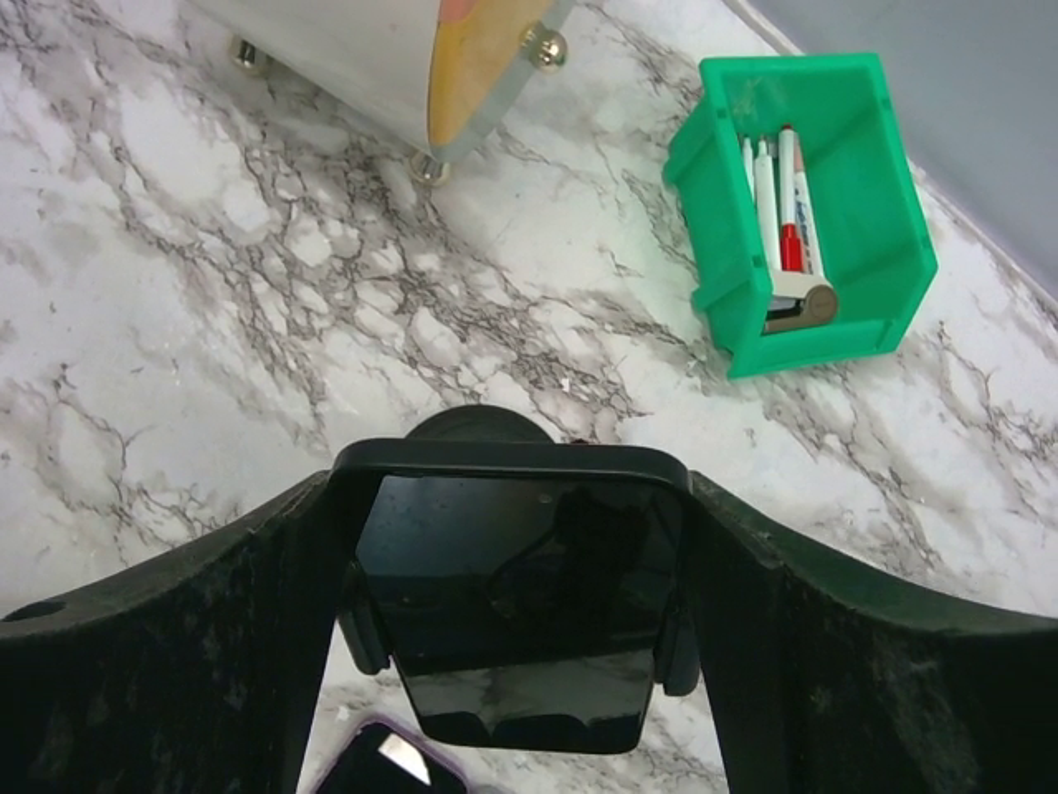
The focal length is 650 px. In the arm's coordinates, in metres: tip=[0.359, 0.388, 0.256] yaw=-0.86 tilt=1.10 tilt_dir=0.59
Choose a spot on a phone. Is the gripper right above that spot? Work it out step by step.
Phone: at (381, 760)
Going straight down, the gripper lands at: (508, 486)
Gap right in the image ~ -0.028 m
Gap up in the image ~ -0.123 m
Image right, in the arm's axes = (cos(yaw), sin(yaw)) = (cos(-0.86), sin(-0.86)) = (0.652, -0.758)
Image up, in the arm's axes = (-sin(yaw), cos(yaw)) = (0.758, 0.652)
Move = gap right * image right + gap up * image up = -0.028 * (0.652, -0.758) + (-0.123) * (0.758, 0.652) = (-0.111, -0.059) m
New position = tip + move = (0.359, 0.388) + (-0.111, -0.059) = (0.248, 0.329) m
Distance to move = sqrt((-0.111)**2 + (-0.059)**2) = 0.126 m
Lined up (within 0.02 m)? 0.126 >= 0.02, so no
